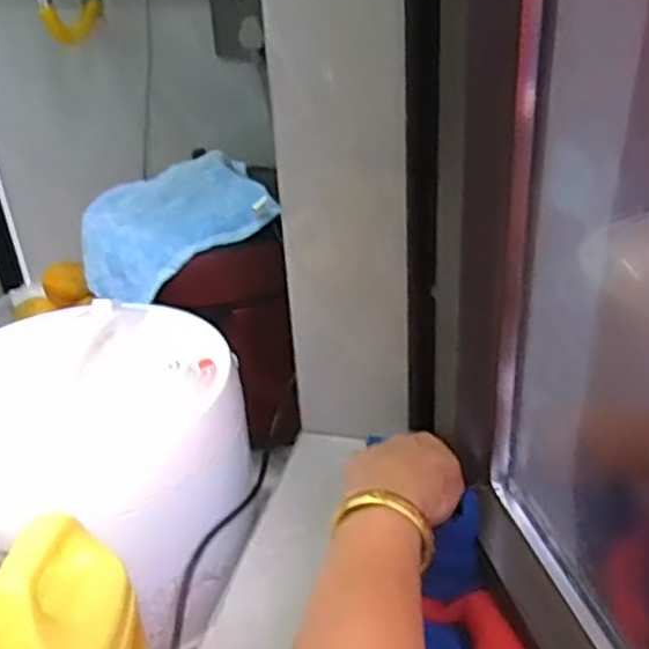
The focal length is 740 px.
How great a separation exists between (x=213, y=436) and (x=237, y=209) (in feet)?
0.882

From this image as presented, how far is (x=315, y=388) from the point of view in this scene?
642 millimetres

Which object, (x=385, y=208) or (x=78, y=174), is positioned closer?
(x=385, y=208)

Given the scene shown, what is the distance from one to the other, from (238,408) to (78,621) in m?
0.225

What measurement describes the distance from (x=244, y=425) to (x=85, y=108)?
0.591 metres

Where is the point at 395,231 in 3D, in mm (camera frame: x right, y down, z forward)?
(51, -66, 533)

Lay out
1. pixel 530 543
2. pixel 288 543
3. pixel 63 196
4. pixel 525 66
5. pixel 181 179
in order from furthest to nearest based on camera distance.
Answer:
pixel 63 196 → pixel 181 179 → pixel 288 543 → pixel 530 543 → pixel 525 66

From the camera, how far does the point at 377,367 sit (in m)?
0.600

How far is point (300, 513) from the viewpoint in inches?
23.31

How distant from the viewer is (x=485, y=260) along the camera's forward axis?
1.479 feet

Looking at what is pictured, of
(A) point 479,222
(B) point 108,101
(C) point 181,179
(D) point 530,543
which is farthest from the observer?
(B) point 108,101

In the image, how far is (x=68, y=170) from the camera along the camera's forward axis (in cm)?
107.3

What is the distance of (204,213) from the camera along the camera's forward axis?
29.60 inches

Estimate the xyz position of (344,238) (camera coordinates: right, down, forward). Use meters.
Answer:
(0.015, -0.064, 0.561)

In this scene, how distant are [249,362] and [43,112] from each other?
51.3 centimetres

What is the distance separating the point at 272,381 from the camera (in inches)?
31.17

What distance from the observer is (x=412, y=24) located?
45.7 centimetres

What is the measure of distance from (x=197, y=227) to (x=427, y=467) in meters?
0.371

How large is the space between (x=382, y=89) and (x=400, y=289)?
0.143m

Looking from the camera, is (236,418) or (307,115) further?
(236,418)

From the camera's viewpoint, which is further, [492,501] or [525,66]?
[492,501]

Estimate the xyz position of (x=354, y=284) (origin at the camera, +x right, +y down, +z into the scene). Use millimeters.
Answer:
(23, -31, 577)

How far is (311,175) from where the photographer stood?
54.8 cm
